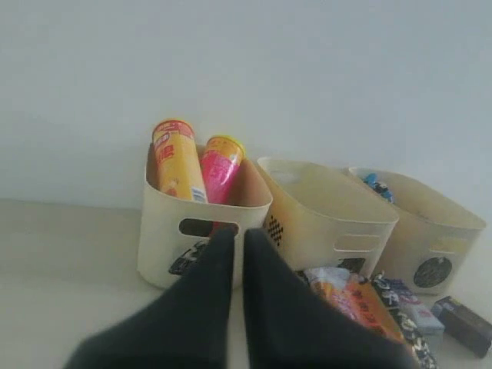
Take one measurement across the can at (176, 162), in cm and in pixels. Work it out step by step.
True span ≈ 6.2 cm
Edge pixels: (157, 166), (197, 158)
Apparent span = √((197 − 157)² + (166 − 158)²) = 41 px
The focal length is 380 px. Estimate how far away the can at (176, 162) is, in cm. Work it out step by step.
Depth = focal length × true span / apparent span = 380 × 6.2 / 41 = 57.5 cm
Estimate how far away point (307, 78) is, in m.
0.665
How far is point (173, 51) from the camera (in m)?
0.598
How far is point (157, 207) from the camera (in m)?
0.472
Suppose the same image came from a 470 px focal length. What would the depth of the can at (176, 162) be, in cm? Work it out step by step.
Depth = focal length × true span / apparent span = 470 × 6.2 / 41 = 71.1 cm
